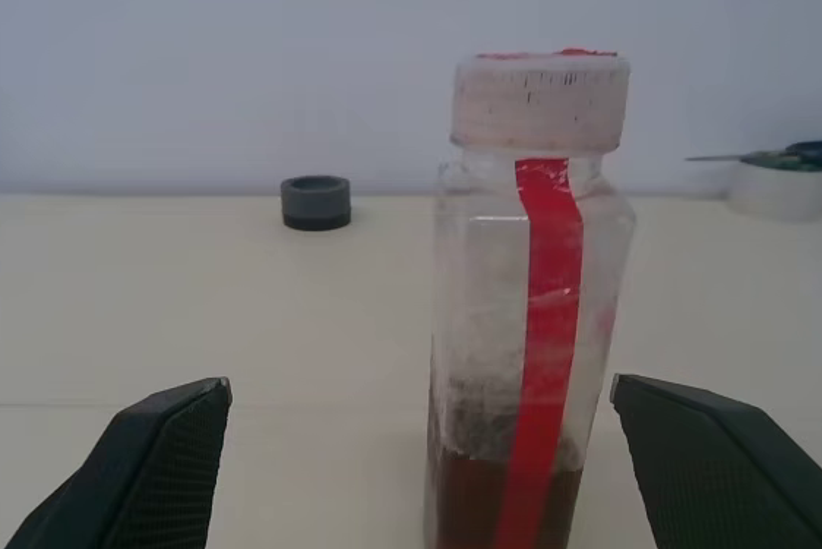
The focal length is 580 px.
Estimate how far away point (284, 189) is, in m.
0.53
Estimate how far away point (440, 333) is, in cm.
15.4
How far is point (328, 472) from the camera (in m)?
0.24
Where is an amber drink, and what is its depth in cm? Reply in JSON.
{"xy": [505, 524], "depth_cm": 16.6}
